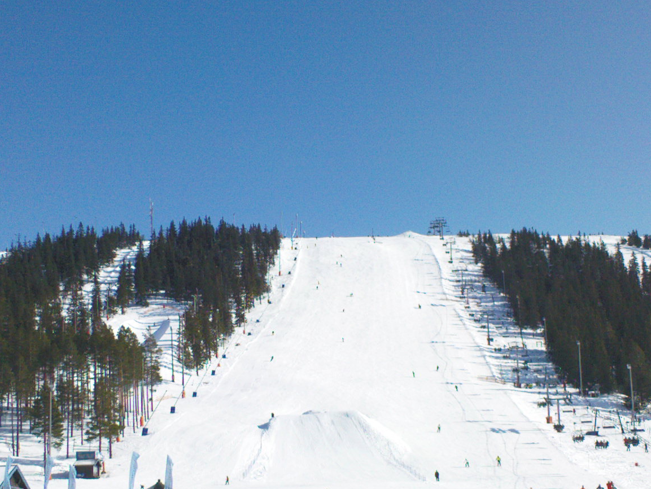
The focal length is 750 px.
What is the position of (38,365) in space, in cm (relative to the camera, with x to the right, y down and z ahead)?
(-2885, 1222, 7300)

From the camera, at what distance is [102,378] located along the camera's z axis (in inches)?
2783

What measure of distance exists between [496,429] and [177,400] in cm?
3147

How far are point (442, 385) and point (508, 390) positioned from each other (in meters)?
6.51

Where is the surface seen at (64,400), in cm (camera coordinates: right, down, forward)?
(-2489, 1488, 6924)

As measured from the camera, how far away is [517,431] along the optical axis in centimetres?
5990

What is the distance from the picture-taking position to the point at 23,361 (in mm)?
73579

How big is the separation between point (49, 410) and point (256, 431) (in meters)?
17.8

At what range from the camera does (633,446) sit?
2324 inches

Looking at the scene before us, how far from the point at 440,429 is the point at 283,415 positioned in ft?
42.6

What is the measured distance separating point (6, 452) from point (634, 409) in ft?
207

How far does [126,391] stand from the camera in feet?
242

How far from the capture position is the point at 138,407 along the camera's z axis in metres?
74.7

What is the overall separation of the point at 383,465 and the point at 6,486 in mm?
24682

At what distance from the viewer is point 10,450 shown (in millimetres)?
64954

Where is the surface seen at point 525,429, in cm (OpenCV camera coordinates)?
(1584, 1487, 6036)

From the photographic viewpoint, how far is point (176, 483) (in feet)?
161

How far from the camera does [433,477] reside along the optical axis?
4817 cm
